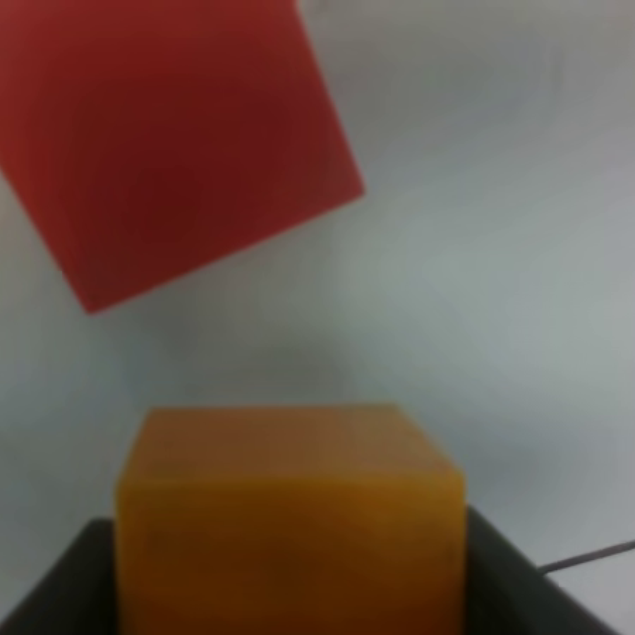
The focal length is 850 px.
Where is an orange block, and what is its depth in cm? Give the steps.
Location: (291, 539)
Edge pixels: (117, 541), (463, 541)
Apparent size = 463 - 117 = 346 px
True size ≈ 4.1 cm
Distance from the camera = focal length * true size / apparent size = 850 * 4.1 / 346 = 10.1 cm
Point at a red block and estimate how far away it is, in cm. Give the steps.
Location: (162, 134)
Edge pixels: (1, 167), (305, 34)
Apparent size = sqrt((305 - 1)^2 + (167 - 34)^2) = 332 px
True size ≈ 4.0 cm
Distance from the camera = focal length * true size / apparent size = 850 * 4.0 / 332 = 10.2 cm
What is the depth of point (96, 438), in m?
0.170
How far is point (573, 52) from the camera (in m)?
0.144
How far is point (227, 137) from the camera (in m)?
0.105
